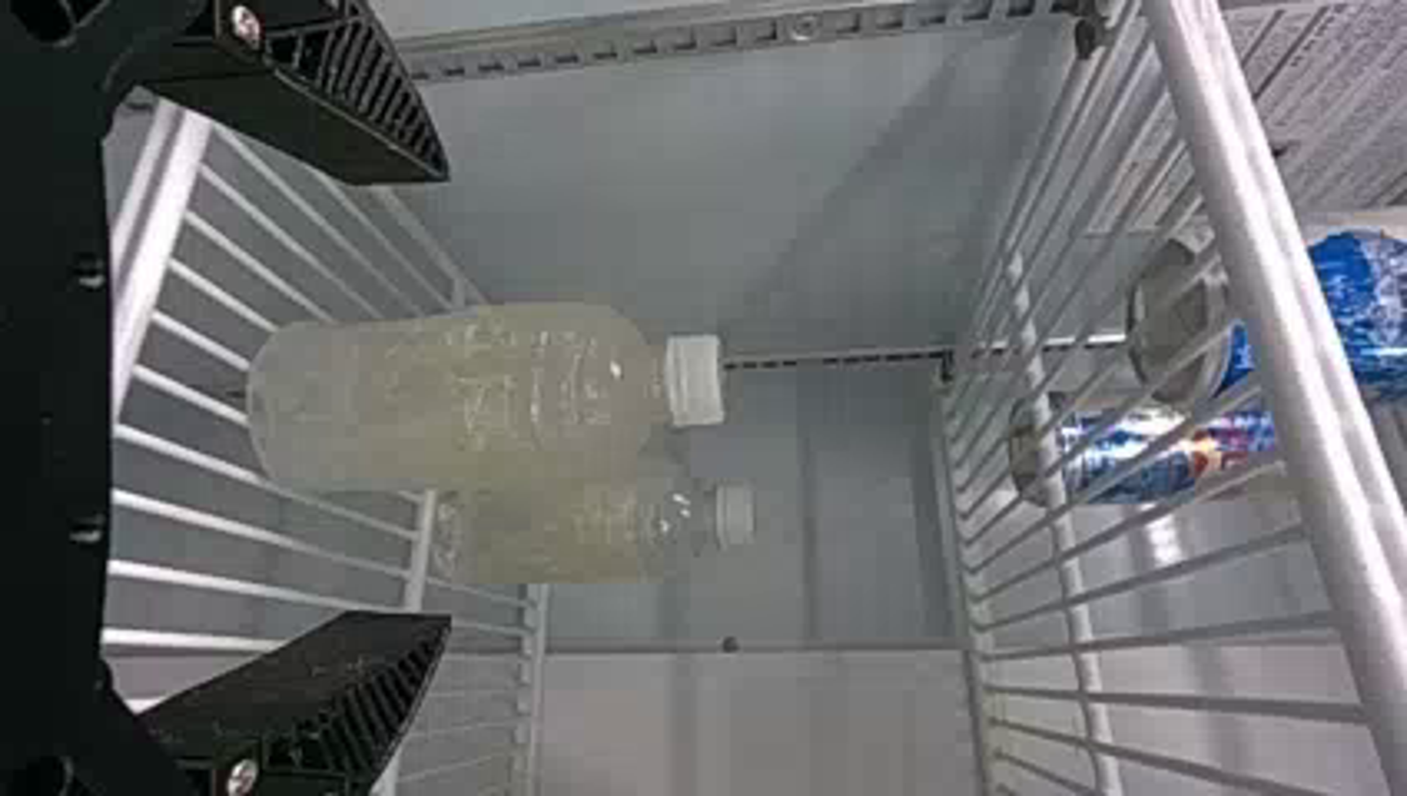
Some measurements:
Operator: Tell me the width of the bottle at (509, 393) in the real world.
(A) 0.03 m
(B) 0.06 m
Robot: B
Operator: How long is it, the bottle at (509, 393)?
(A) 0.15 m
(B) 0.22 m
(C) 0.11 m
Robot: A
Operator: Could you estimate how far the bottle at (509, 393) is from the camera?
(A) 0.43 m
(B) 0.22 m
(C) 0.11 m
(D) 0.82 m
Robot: B
